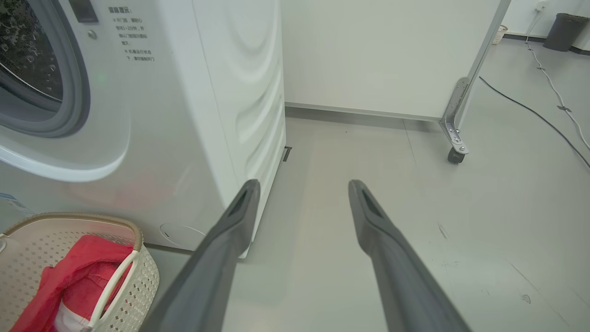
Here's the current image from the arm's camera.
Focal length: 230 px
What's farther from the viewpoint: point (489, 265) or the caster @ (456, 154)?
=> The more distant is the caster @ (456, 154).
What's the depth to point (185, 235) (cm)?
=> The depth is 46.4cm.
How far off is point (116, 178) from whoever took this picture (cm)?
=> Roughly 35.7cm.
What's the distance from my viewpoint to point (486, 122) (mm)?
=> 989mm or so.
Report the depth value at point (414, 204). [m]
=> Approximately 0.650m.
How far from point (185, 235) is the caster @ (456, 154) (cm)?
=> Close to 84.6cm.
